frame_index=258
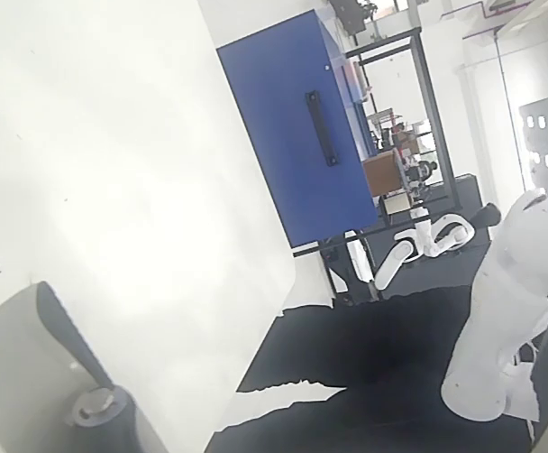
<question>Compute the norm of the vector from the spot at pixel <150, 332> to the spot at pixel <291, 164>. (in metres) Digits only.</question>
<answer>0.55</answer>
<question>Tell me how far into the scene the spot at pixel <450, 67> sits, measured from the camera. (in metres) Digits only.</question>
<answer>7.04</answer>
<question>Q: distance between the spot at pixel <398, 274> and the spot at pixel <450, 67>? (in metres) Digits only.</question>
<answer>4.88</answer>
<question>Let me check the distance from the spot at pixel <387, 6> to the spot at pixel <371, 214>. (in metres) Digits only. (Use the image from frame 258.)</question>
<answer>7.10</answer>
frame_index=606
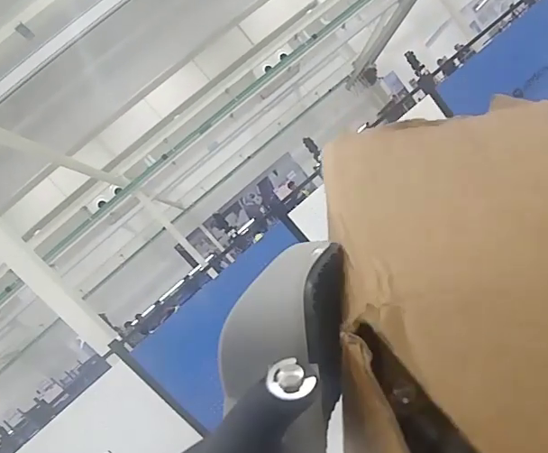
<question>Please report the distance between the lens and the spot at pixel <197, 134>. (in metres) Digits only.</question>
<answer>5.68</answer>
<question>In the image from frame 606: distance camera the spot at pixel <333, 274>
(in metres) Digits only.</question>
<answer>0.11</answer>
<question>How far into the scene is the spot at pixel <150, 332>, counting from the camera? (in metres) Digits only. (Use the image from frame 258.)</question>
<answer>0.36</answer>
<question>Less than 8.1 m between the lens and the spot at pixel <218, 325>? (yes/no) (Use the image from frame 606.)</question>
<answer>yes</answer>
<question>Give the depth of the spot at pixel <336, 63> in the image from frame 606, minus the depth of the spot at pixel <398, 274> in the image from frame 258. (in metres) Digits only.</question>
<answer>2.07</answer>
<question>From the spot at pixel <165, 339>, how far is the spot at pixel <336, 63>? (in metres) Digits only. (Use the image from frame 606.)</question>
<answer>4.15</answer>
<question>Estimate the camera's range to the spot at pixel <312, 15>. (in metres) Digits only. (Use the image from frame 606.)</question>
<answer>5.76</answer>
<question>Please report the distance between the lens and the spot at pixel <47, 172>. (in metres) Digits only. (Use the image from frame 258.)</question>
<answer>0.32</answer>
